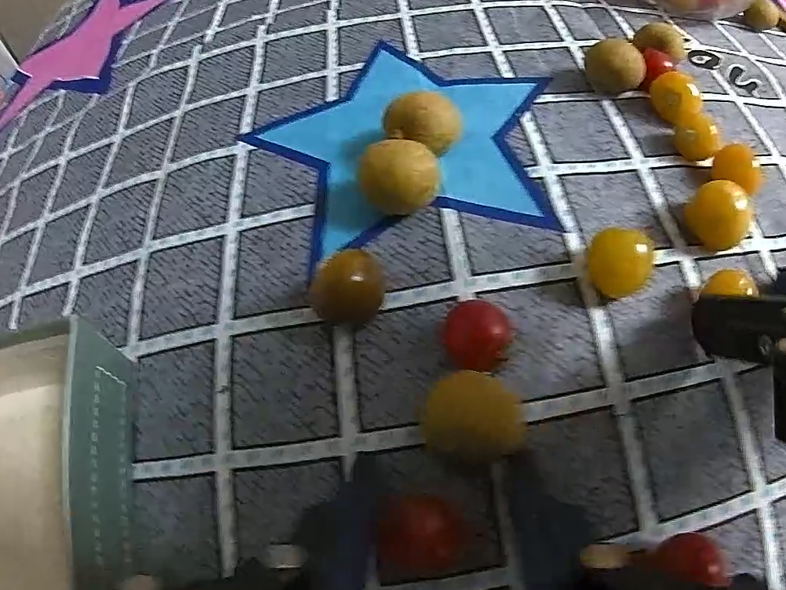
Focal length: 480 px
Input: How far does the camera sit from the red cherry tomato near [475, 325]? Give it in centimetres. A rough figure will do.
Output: 13
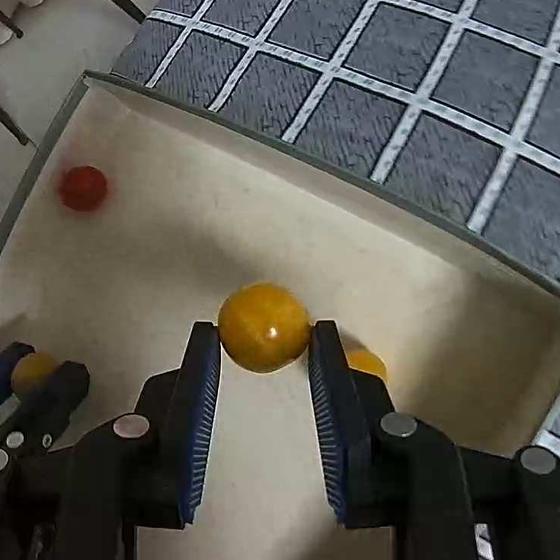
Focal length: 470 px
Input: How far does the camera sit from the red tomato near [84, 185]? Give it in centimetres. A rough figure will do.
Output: 19
